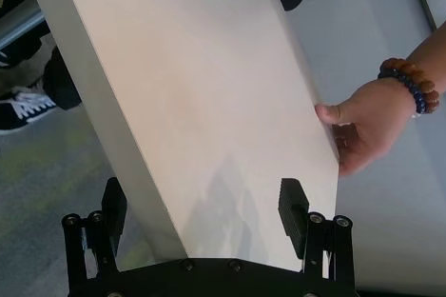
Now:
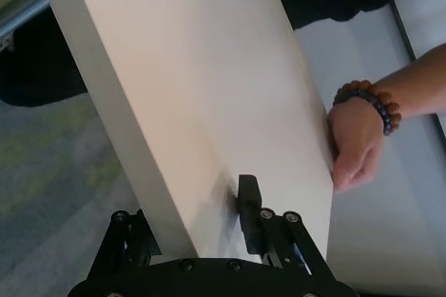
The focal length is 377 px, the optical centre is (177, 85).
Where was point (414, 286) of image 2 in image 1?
[444, 286]
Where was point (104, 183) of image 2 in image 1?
hidden
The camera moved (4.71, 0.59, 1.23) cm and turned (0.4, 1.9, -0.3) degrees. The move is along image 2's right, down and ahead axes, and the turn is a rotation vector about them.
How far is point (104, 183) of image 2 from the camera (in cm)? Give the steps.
In image 1: hidden, so can't triangulate
Depth ≈ 129.5 cm
